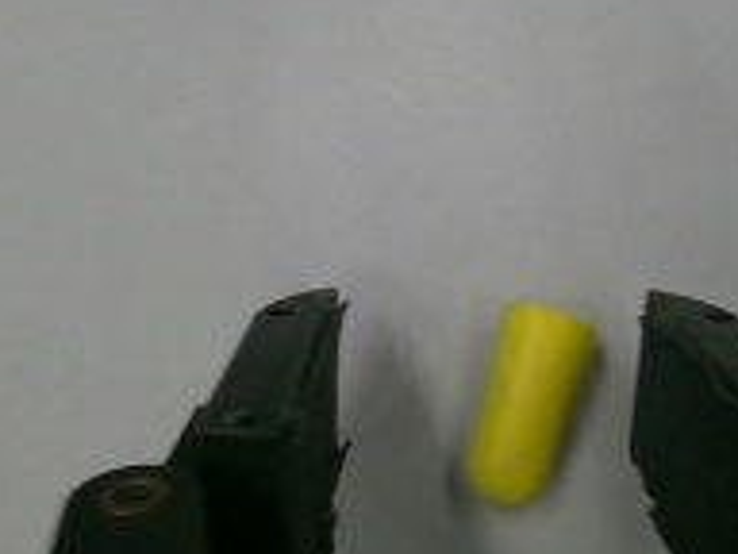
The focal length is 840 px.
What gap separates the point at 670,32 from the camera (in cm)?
12.5

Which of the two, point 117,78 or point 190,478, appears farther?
point 117,78

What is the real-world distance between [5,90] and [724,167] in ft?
0.359

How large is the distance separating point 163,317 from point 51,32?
51 mm

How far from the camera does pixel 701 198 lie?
11.8 cm

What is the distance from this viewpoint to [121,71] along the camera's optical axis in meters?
0.132

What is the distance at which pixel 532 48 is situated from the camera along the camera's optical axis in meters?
0.127

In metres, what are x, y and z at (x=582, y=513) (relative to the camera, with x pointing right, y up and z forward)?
(0.028, -0.031, 0.108)

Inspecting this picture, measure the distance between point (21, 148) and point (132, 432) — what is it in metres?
0.048

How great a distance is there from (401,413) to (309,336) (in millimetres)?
35

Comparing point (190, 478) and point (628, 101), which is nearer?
point (190, 478)

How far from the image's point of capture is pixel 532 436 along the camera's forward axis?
4.04 inches

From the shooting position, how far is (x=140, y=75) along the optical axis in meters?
0.131

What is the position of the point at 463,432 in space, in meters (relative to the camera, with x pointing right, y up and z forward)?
(0.013, -0.021, 0.112)

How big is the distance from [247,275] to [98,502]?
0.199 ft

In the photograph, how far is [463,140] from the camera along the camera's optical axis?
124mm

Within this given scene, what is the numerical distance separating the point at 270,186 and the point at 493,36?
0.041 metres

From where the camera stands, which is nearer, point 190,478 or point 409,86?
point 190,478

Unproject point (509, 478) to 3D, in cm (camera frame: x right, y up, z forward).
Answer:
(1.8, -2.5, 10.3)

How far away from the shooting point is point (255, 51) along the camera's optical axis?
13.1 cm

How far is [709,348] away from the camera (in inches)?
3.05
